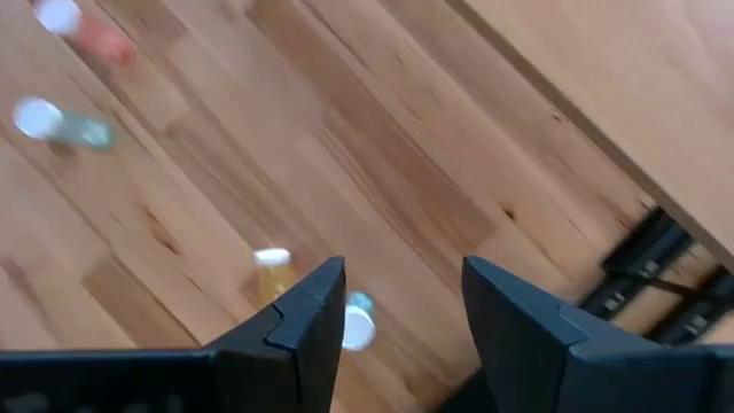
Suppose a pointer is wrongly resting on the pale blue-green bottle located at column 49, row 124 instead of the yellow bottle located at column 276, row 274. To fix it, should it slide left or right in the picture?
right
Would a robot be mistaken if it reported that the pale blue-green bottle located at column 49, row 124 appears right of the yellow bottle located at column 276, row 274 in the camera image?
yes
